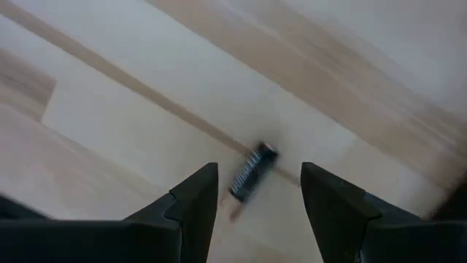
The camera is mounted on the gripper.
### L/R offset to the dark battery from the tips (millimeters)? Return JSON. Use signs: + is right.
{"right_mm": 2}

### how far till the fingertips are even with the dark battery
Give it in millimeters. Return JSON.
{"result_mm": 20}

